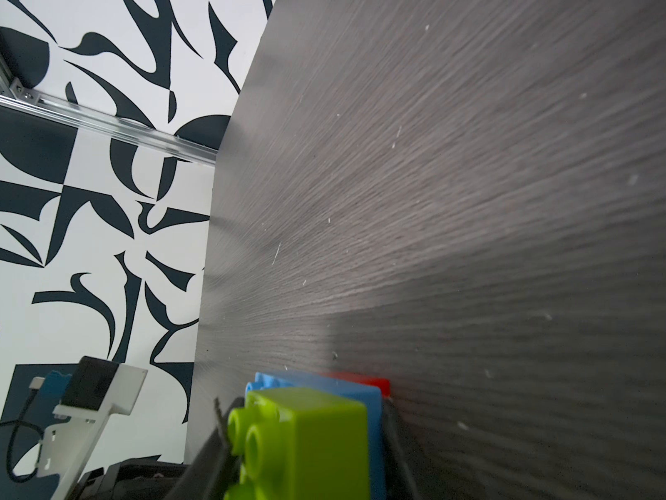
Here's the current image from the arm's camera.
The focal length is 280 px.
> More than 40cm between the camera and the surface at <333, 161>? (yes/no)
No.
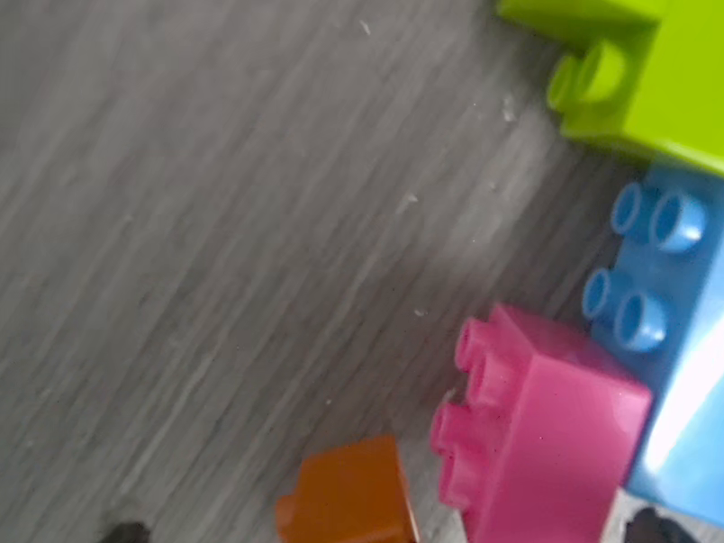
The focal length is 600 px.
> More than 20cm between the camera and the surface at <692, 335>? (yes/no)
No.
